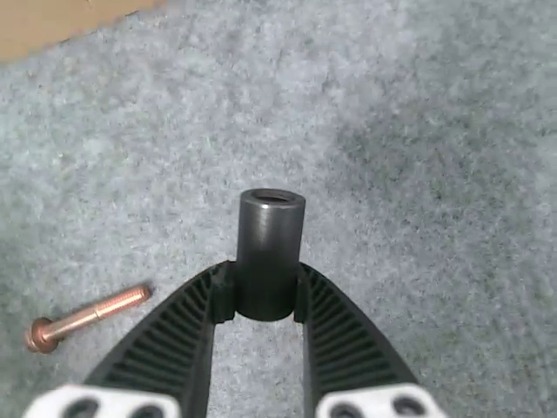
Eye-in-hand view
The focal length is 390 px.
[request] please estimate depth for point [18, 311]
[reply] Point [18, 311] sits 24.0 cm from the camera.
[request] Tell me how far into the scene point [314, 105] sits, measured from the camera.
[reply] In camera coordinates, point [314, 105] has a depth of 21.4 cm.
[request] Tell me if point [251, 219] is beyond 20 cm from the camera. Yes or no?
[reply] no
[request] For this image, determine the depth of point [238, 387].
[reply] From the viewpoint of this photo, point [238, 387] is 21.3 cm away.
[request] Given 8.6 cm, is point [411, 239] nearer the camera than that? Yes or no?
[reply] no
